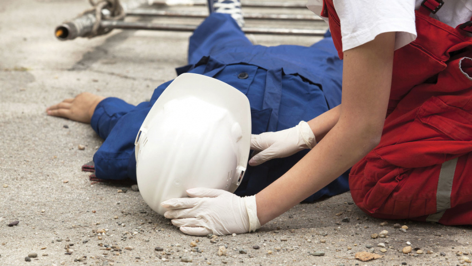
more remote of the white hard hat at (193, 140) and pixel (66, 188) = Pixel (66, 188).
pixel (113, 146) → the white hard hat at (193, 140) length = 28 cm.
distance camera to the second gloved glove at (281, 143) = 140 cm.
farther object (the latex glove at (212, 212) | the blue coverall at (252, 75)) = The blue coverall.
pixel (207, 165) range from camera = 125 cm.
farthest of pixel (351, 60) and pixel (113, 146) = Pixel (113, 146).
